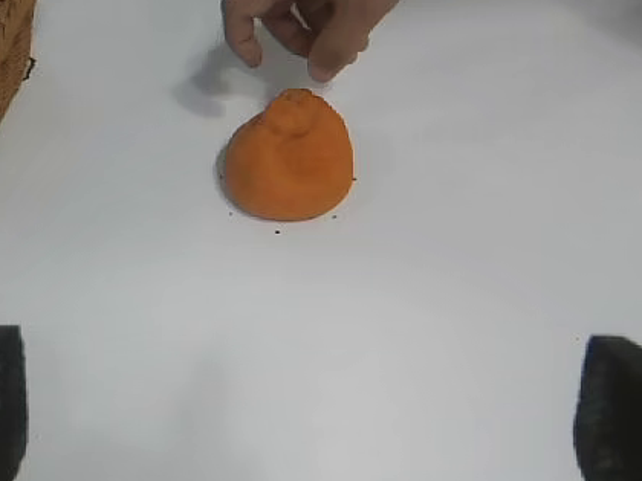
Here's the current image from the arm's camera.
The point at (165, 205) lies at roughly 48 cm from the camera.
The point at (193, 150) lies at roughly 52 cm from the camera.
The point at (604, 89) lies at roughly 56 cm from the camera.
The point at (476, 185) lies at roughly 49 cm from the camera.
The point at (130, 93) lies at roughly 56 cm from the camera.
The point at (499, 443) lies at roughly 38 cm from the camera.
